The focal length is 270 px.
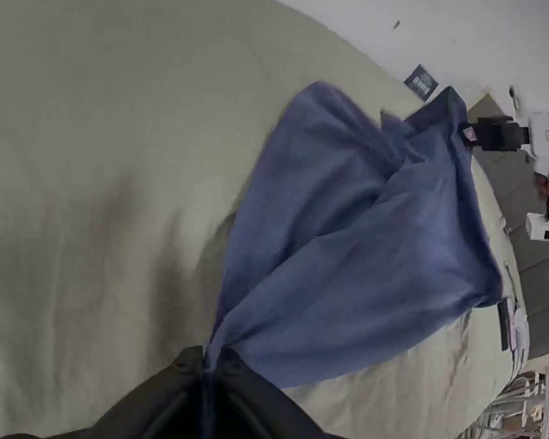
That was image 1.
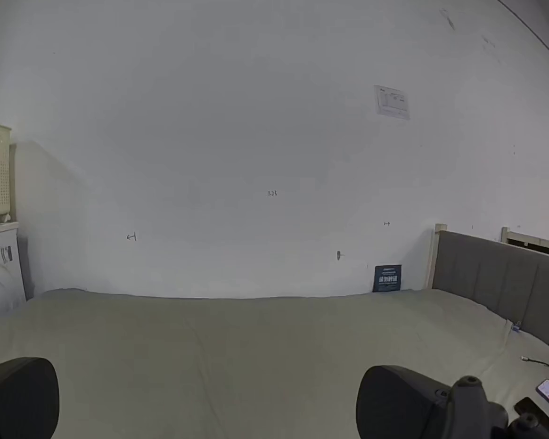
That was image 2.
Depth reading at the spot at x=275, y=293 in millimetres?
1235
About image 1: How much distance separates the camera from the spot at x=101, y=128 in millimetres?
165
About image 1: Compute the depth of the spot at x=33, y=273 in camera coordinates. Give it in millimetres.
103
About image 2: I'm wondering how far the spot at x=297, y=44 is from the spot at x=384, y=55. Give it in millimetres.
510
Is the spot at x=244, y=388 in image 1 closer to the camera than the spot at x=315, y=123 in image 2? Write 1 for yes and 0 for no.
1
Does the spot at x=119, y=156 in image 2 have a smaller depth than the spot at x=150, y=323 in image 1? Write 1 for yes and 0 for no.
0
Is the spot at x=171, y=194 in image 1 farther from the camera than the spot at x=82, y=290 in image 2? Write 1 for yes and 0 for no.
0
